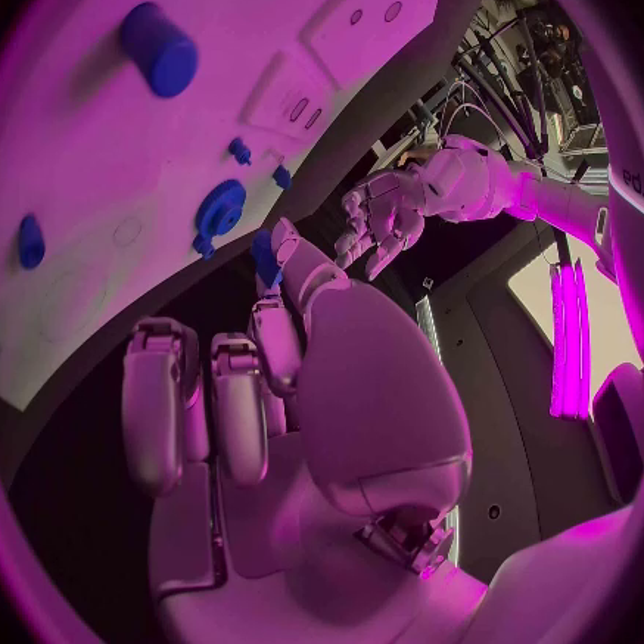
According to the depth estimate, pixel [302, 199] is 44.5 cm from the camera.
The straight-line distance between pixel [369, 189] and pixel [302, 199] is 23.4 cm.
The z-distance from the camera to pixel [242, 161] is 13.4 cm.
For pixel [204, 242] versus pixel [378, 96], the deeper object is pixel [378, 96].
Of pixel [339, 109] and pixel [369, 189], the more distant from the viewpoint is pixel [369, 189].
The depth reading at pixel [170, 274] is 18.9 cm.
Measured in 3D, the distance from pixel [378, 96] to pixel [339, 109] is 11.7 cm.
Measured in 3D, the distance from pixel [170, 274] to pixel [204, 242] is 5.5 cm.
